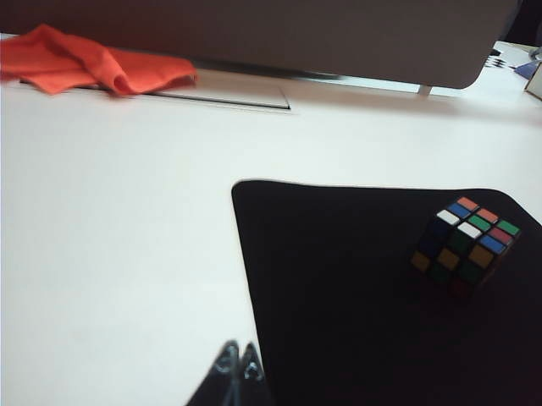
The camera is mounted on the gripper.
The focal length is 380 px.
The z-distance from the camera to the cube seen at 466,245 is 32 centimeters.
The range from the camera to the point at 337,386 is 25 centimeters.
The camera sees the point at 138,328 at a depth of 26 centimeters.
